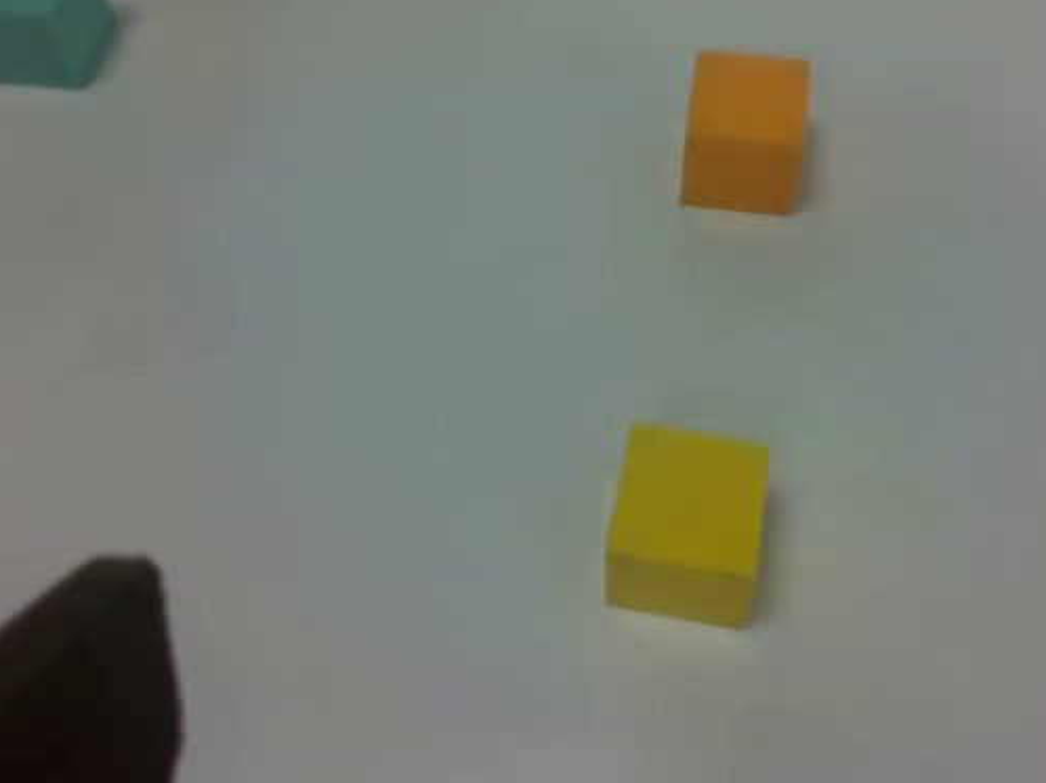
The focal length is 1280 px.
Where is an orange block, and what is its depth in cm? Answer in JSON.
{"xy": [750, 99], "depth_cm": 44.7}
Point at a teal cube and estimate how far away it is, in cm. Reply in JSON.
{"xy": [36, 22], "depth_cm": 48.4}
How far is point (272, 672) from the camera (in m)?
0.365
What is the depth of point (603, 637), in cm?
37.0
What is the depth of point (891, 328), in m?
0.439
